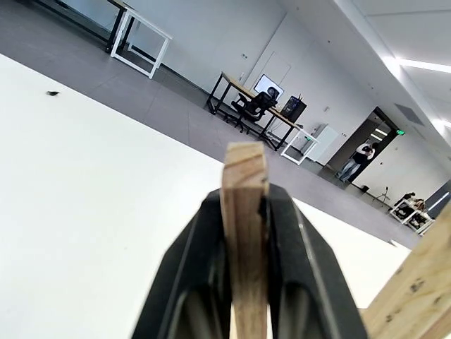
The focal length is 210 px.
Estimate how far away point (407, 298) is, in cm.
17.8
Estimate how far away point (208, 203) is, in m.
0.072
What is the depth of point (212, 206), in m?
0.071
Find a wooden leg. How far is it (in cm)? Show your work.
Location: (244, 176)
Edges: (226, 240), (266, 240)
Size in the image = 266 - 226 = 40 px
Actual size ~ 1.2 cm
Depth = focal length * actual size / size in the image = 210 * 1.2 / 40 = 6.3 cm
